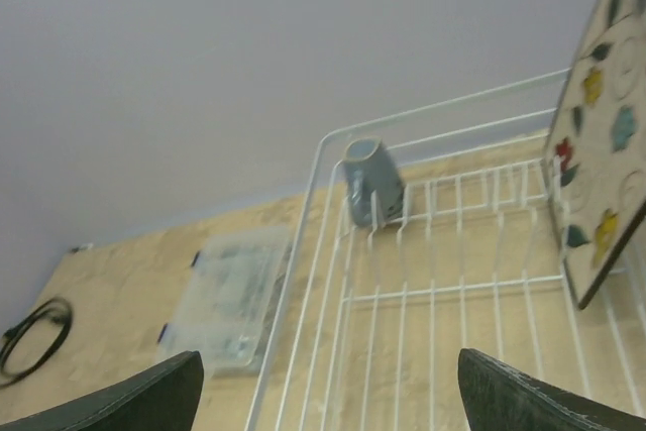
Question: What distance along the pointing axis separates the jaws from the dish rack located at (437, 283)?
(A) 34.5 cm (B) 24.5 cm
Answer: B

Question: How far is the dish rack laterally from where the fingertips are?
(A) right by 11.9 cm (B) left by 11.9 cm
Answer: A

